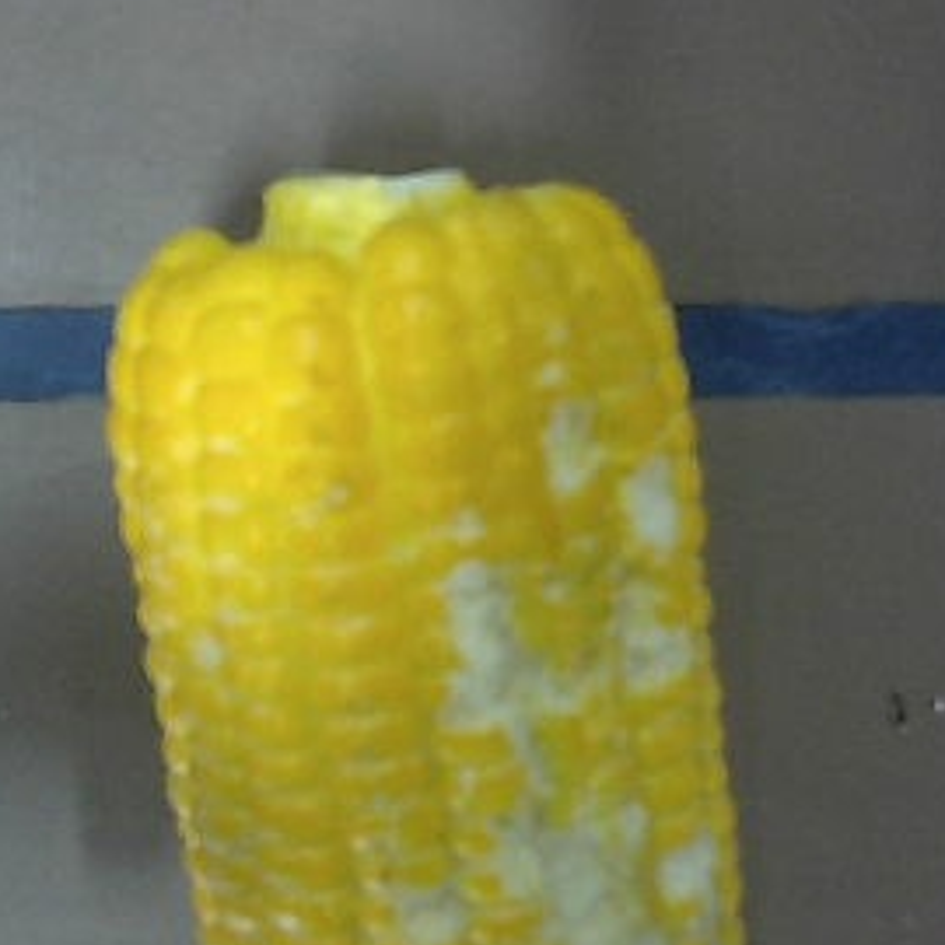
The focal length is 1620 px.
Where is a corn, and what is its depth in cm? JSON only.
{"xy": [400, 414], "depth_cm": 12.7}
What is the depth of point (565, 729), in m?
0.130
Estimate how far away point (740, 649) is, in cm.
17.5
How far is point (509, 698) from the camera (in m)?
0.129
